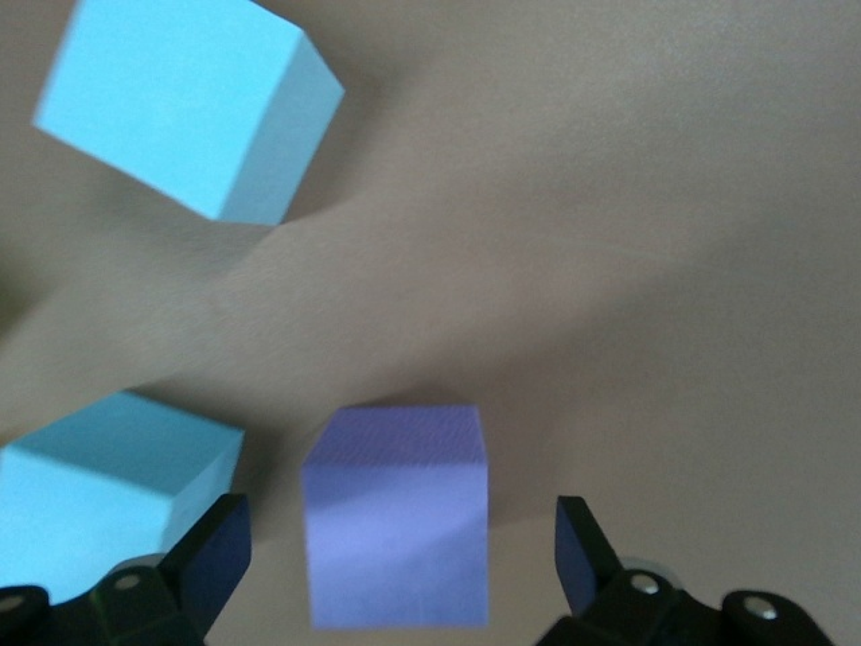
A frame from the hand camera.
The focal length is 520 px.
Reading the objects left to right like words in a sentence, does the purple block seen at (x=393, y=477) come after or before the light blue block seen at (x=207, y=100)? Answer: after
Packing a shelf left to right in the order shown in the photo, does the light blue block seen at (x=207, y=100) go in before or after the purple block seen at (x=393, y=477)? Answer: before
